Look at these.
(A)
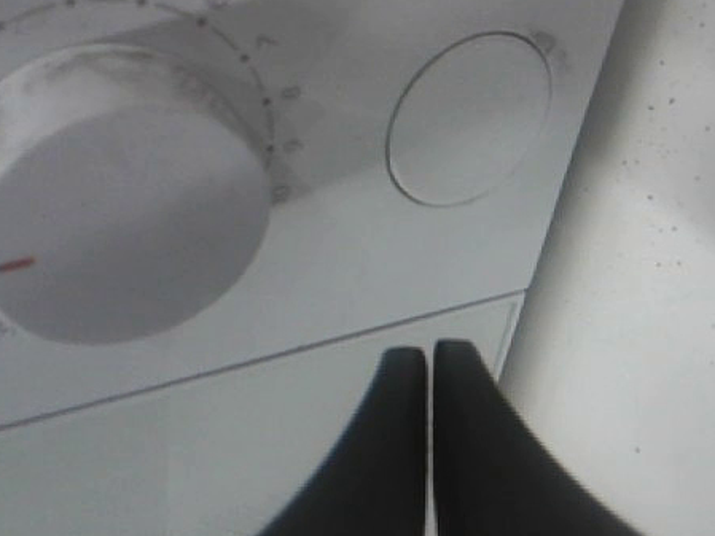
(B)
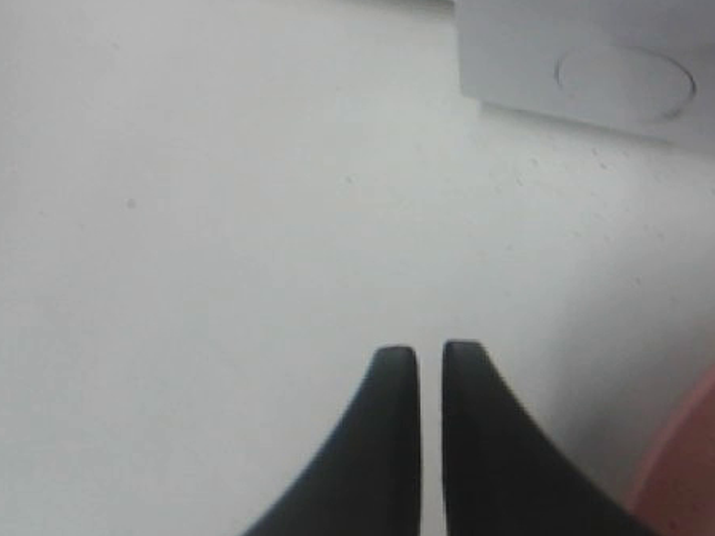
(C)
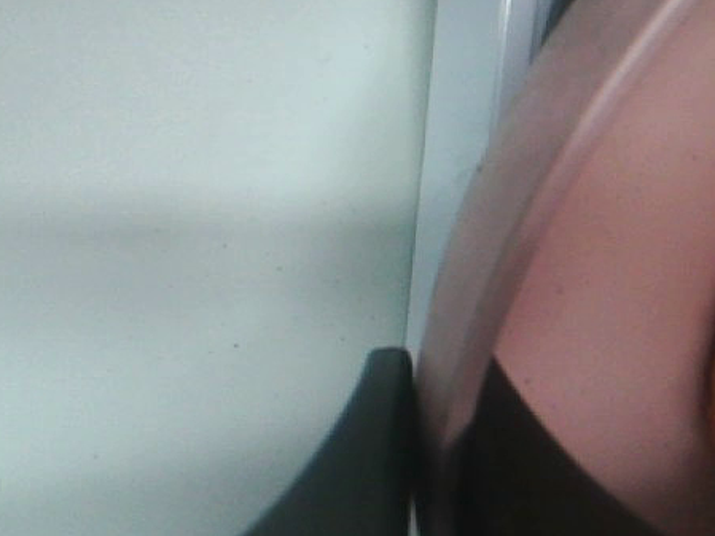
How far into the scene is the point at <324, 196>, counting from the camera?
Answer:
~186 millimetres
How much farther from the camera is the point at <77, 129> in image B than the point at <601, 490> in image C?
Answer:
182 millimetres
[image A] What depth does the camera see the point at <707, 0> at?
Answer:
~141 millimetres
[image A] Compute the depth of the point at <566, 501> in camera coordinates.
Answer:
~77 millimetres
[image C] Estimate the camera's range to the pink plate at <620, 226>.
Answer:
~122 millimetres
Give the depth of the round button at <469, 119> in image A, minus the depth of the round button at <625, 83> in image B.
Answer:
-61 millimetres
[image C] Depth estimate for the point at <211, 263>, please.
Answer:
~179 millimetres
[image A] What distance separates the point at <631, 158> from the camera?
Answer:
~164 millimetres
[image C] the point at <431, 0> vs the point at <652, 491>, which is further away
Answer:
The point at <431, 0>
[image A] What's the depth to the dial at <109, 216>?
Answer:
~97 millimetres
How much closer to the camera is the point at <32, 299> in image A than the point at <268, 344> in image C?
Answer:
90 millimetres
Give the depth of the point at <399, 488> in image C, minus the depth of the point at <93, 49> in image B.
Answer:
-183 millimetres
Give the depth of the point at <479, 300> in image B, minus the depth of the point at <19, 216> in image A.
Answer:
141 millimetres
